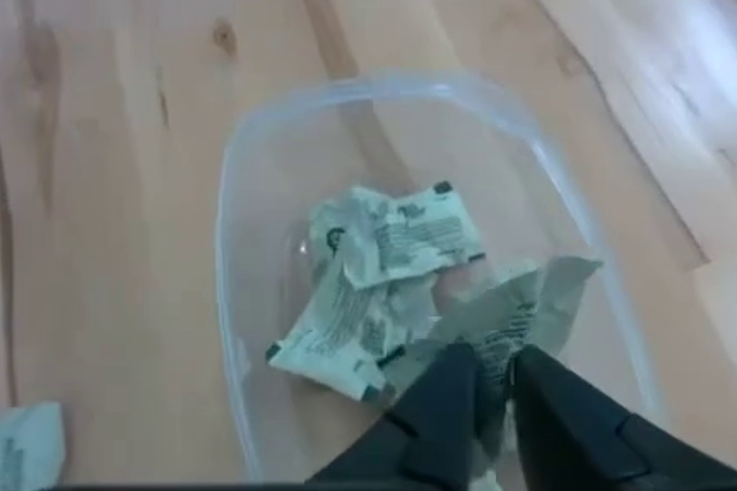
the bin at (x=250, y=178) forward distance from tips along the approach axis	103 mm
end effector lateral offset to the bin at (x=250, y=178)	left by 83 mm
